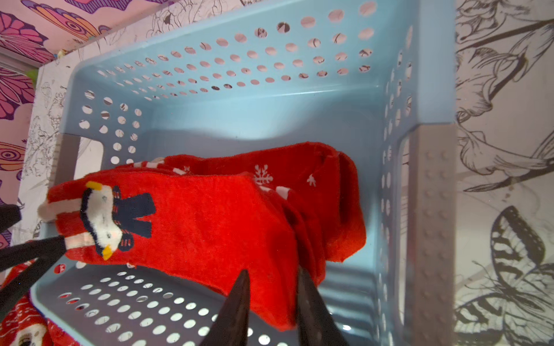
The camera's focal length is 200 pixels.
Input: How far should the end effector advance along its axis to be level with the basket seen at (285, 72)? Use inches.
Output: Approx. 4.3 inches.
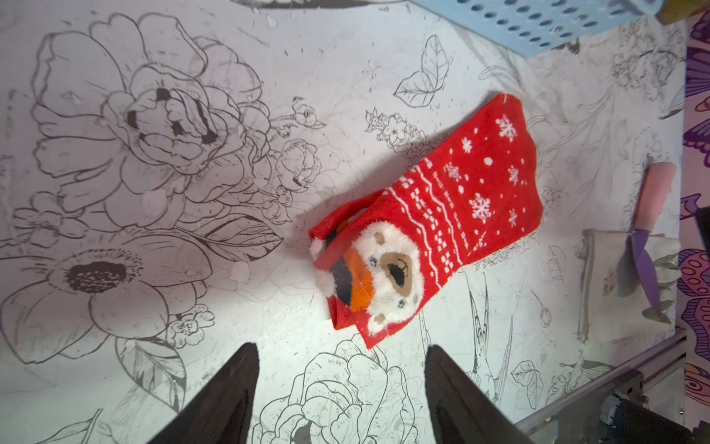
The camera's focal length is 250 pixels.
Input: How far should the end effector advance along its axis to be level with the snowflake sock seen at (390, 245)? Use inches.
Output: Approx. 2.6 inches.
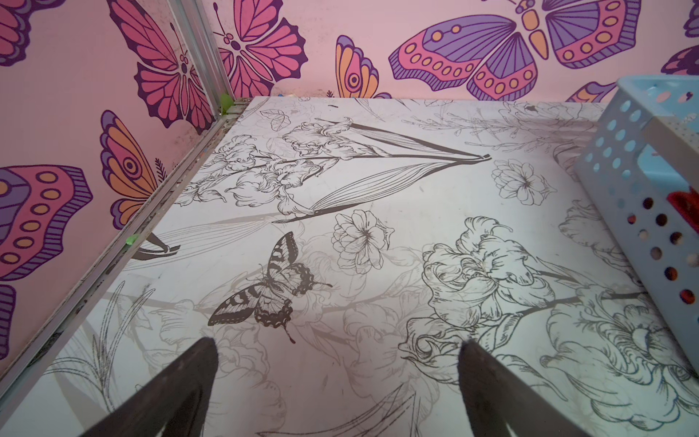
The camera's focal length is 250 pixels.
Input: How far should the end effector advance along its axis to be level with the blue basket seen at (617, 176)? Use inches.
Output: Approx. 4.9 inches.
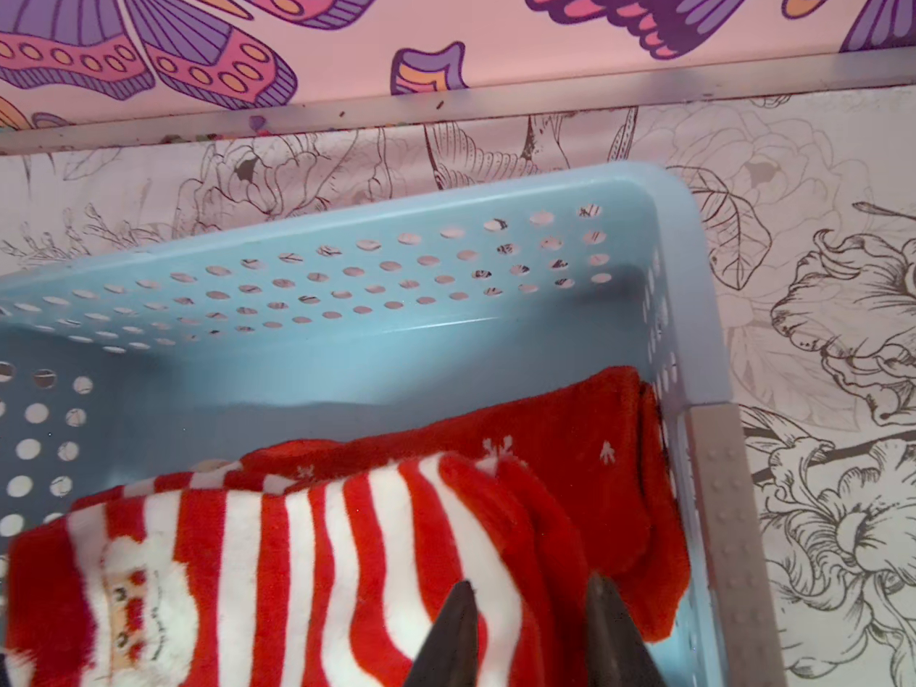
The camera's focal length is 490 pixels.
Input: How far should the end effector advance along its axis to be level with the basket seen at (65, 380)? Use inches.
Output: Approx. 5.0 inches.
